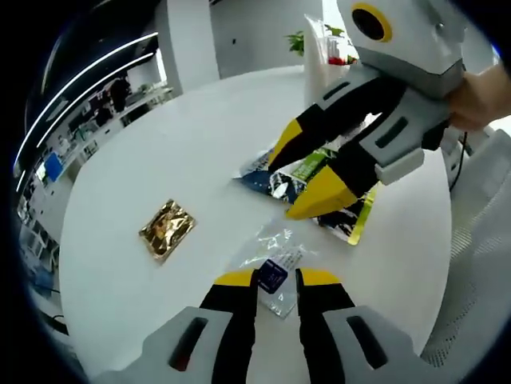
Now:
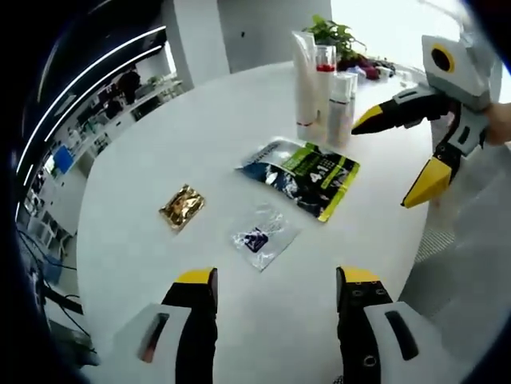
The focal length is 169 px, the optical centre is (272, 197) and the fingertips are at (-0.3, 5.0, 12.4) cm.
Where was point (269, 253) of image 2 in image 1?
[291, 293]
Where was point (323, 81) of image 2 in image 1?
[335, 75]
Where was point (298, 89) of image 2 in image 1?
[309, 84]
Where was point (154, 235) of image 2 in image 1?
[133, 266]
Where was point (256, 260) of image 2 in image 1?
[275, 303]
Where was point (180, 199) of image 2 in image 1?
[162, 218]
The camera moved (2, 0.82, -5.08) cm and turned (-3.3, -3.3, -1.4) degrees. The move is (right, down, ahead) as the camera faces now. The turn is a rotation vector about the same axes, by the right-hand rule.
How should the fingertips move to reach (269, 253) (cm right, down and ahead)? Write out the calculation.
In image 1: (291, 293)
Lens distortion: too large to triangulate
Depth ≈ 16.8 cm
Right of the camera ≈ -0.3 cm
Down from the camera ≈ 5.8 cm
From the fingertips = (right, down, depth) − fingertips = (-0.3, 5.8, 16.8) − (-0.3, 5.0, 12.4) = (0.0, 0.8, 4.4) cm
If I closed now, would that point be between the fingertips? no
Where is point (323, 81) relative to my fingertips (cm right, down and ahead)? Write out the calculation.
In image 1: (335, 75)
Lens distortion: too large to triangulate
Depth ≈ 21.5 cm
Right of the camera ≈ 8.2 cm
Down from the camera ≈ -18.5 cm
From the fingertips = (right, down, depth) − fingertips = (8.2, -18.5, 21.5) − (-0.3, 5.0, 12.4) = (8.5, -23.5, 9.1) cm
If I closed now, would that point be between the fingertips? no
